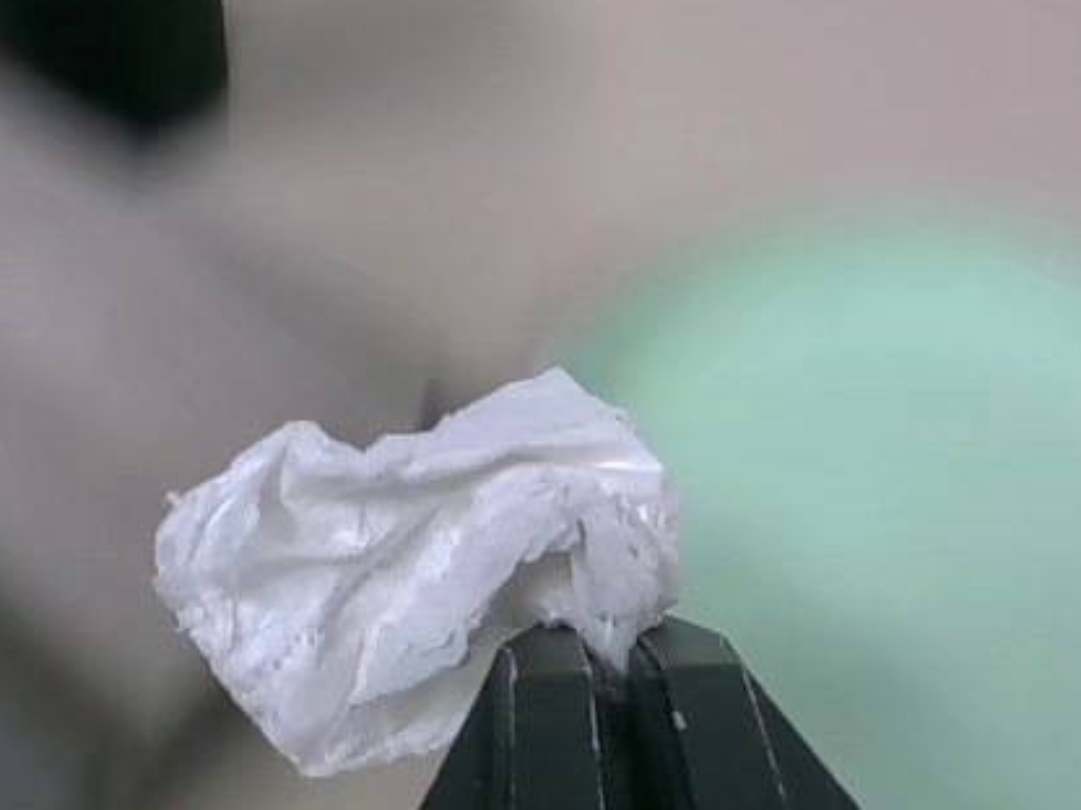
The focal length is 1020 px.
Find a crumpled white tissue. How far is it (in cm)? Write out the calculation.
Location: (411, 559)
Edges: (206, 659), (651, 452)
Size in the image = √((651 − 206)² + (659 − 452)²) = 491 px
True size ≈ 5.1 cm
Distance = focal length × true size ÷ size in the image = 1020 × 5.1 ÷ 491 = 10.6 cm
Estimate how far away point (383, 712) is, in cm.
10.4
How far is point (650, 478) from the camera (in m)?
0.103
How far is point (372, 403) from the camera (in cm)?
22.5
